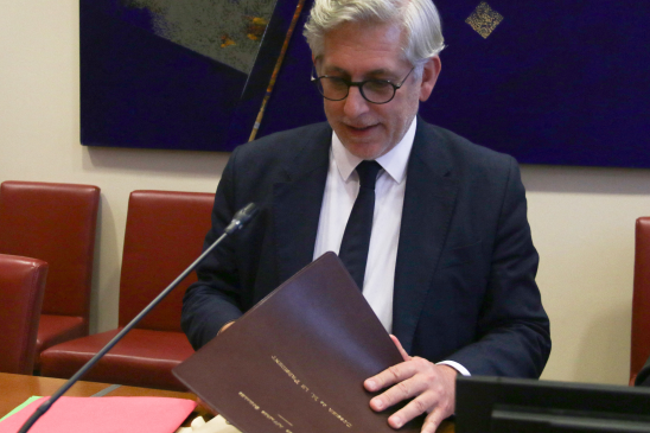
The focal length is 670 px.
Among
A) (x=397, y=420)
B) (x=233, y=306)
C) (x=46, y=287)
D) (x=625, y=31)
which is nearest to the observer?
(x=397, y=420)

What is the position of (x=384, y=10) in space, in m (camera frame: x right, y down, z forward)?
(0.11, -0.39, 1.27)

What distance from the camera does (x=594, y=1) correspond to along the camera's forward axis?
88.2 inches

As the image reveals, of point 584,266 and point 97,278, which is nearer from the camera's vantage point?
point 584,266

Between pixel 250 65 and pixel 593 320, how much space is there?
1.60 metres

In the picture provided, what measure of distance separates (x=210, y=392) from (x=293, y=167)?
0.81 metres

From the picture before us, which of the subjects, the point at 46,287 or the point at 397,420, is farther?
the point at 46,287

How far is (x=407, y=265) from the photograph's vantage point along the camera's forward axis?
4.49ft

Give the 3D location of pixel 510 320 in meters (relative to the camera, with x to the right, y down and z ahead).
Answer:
(0.39, 0.22, 1.39)

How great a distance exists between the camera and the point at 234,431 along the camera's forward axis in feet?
3.01

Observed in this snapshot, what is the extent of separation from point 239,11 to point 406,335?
167 cm

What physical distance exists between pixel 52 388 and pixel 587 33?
6.47 ft

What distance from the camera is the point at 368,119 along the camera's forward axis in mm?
1317

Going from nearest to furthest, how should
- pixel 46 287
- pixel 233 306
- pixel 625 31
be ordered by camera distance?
pixel 233 306 < pixel 625 31 < pixel 46 287

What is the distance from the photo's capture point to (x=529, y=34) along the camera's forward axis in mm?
2304

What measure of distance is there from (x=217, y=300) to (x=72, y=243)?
4.90 ft

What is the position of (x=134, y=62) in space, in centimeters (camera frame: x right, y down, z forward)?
(-77, -62, 272)

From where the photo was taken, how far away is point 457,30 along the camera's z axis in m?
2.36

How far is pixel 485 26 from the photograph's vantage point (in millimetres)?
2341

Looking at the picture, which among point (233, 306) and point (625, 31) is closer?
point (233, 306)

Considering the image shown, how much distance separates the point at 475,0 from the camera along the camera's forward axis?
7.67 feet

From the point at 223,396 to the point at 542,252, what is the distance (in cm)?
191

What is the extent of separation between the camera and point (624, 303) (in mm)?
2379
